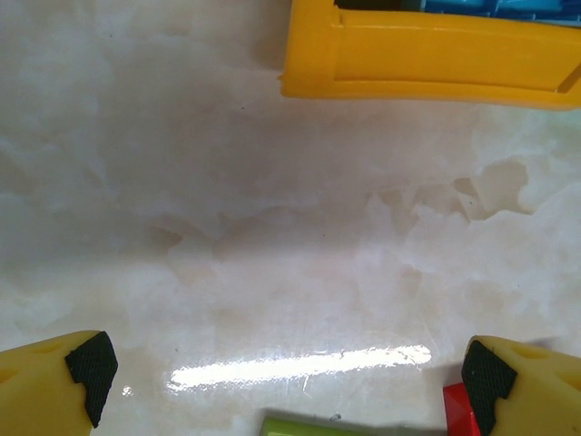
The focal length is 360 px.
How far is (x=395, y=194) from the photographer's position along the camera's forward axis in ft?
0.516

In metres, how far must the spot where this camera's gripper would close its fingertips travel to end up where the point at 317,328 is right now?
0.065

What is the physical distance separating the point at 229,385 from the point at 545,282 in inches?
6.34

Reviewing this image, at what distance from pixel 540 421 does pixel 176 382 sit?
126 millimetres

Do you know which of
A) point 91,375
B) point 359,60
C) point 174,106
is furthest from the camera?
point 174,106

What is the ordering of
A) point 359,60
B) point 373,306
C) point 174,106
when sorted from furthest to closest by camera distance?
point 373,306 > point 174,106 > point 359,60

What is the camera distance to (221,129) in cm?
14.1

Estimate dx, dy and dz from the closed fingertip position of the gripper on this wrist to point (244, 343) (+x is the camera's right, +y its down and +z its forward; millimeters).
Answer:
(-18, 17, 57)

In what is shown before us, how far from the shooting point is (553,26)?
0.114m

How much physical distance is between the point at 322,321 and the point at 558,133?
145 mm

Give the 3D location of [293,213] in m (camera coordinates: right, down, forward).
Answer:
(0.004, -0.003, 0.149)

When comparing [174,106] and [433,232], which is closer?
[174,106]

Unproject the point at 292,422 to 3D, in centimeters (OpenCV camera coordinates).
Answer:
(0.4, 8.9, 15.7)

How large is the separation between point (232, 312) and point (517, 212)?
0.465ft

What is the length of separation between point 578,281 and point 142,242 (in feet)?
0.693

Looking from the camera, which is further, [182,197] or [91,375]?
[182,197]

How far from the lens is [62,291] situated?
5.31 inches

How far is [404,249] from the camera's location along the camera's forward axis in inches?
6.32

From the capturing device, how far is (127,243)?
138 millimetres

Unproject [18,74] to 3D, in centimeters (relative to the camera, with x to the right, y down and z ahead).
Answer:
(-9.5, -5.2, 12.6)

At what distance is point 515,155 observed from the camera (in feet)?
0.548

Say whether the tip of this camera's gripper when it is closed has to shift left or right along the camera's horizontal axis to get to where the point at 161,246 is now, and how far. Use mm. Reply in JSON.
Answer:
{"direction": "left", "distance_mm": 49}

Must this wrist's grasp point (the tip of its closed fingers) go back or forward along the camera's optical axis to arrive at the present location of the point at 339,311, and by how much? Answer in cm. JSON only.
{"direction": "forward", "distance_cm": 6.4}

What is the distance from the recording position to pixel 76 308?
0.448ft

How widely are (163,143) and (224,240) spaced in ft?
0.145

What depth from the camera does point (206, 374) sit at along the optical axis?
0.487 ft

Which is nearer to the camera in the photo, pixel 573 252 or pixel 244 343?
pixel 244 343
